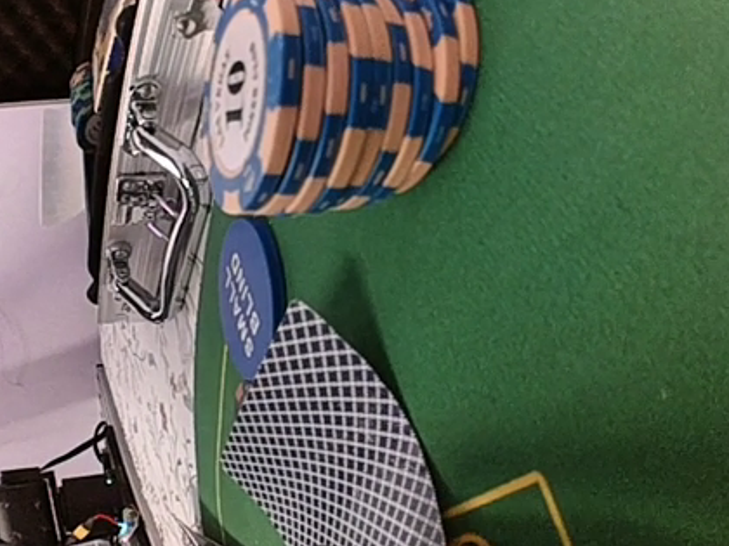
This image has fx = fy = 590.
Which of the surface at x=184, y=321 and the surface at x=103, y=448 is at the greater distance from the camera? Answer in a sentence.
The surface at x=103, y=448, it's more distant.
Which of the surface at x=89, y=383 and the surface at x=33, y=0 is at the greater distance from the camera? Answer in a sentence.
The surface at x=89, y=383, it's more distant.
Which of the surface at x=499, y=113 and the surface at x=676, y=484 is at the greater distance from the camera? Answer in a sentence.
The surface at x=499, y=113, it's more distant.
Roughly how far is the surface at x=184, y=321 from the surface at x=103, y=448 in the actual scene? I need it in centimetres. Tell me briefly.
About 44.0 cm apart.
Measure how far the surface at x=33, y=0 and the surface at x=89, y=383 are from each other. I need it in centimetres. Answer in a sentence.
It comes to 52.6 cm.
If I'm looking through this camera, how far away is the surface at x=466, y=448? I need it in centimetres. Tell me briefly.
9.3 cm from the camera.
